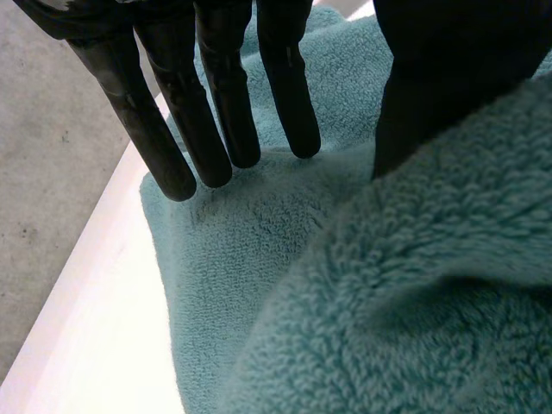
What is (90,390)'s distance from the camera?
35.3cm

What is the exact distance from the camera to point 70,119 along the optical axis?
2.225 ft

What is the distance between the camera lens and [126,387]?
0.329 metres

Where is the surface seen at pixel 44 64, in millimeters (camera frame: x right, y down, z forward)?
(-470, -295, 678)

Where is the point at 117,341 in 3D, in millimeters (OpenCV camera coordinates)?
(-179, 149, 377)

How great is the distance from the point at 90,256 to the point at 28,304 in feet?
0.379

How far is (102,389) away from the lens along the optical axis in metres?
0.344

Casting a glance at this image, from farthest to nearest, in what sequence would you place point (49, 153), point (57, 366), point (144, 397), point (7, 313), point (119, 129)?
1. point (119, 129)
2. point (49, 153)
3. point (7, 313)
4. point (57, 366)
5. point (144, 397)

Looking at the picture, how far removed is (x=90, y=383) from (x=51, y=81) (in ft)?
1.981

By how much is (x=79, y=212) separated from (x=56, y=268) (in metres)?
0.113

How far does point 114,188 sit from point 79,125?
0.542ft

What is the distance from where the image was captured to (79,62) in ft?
2.438

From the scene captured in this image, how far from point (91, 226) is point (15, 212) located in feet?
0.374

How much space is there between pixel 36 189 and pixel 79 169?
3.55 inches

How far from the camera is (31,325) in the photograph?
51.3cm

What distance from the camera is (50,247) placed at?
1.870 feet

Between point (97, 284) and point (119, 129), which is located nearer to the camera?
point (97, 284)

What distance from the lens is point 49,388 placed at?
1.279ft

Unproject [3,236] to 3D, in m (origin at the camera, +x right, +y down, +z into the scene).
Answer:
(-0.429, 0.042, 0.525)

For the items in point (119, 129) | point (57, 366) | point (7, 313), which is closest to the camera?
point (57, 366)

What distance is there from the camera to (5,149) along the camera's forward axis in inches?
22.49

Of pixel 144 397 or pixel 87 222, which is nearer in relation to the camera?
pixel 144 397
